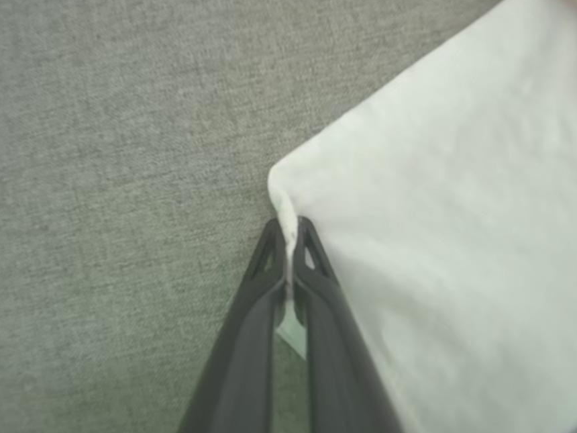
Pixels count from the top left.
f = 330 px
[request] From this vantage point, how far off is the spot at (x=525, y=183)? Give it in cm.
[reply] 9.8 centimetres
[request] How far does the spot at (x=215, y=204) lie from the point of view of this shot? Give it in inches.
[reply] 3.8 inches
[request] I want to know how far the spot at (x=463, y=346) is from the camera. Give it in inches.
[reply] 3.8 inches
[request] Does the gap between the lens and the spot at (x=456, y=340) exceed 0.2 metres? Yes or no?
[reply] no
